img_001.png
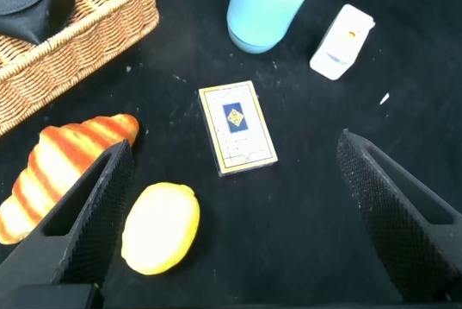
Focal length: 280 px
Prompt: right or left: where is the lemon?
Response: Left.

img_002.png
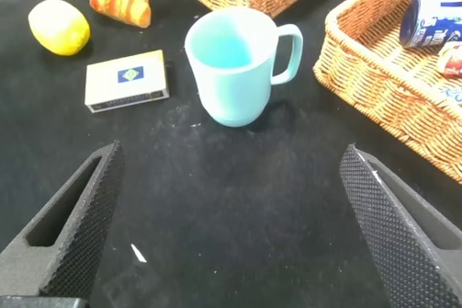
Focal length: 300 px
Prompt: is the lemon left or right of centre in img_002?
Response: Left.

